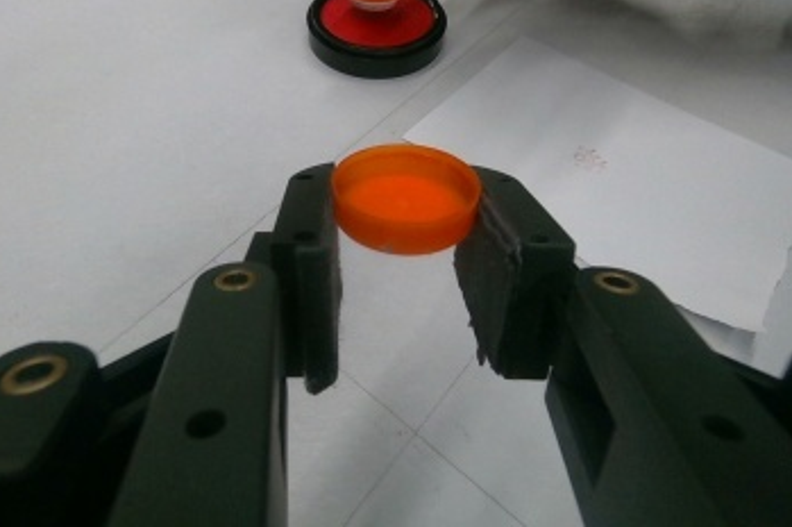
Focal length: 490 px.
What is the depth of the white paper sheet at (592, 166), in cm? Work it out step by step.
True size ≈ 14.4 cm
Opposite edges: (449, 100), (785, 255)
Apparent size = √((785 - 449)² + (255 - 100)²) = 370 px
Distance = focal length × true size / apparent size = 490 × 14.4 / 370 = 19.1 cm
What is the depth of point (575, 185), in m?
0.198
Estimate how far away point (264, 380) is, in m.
0.059
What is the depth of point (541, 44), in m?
0.251
